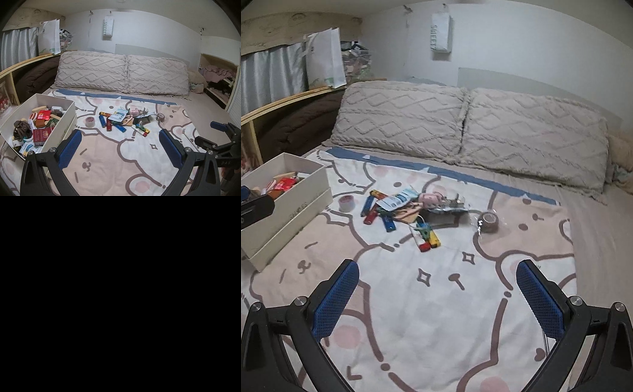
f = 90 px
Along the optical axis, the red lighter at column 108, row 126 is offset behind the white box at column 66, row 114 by 10.6 cm.
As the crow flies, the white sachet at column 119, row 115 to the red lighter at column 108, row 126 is 7.0 cm.
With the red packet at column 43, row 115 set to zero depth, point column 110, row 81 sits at 41.9 cm.
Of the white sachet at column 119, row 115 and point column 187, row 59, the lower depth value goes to the white sachet at column 119, row 115.
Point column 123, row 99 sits 55.1 cm from the camera.
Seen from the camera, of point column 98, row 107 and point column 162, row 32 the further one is point column 162, row 32.
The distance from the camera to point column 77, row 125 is 38.4 cm.
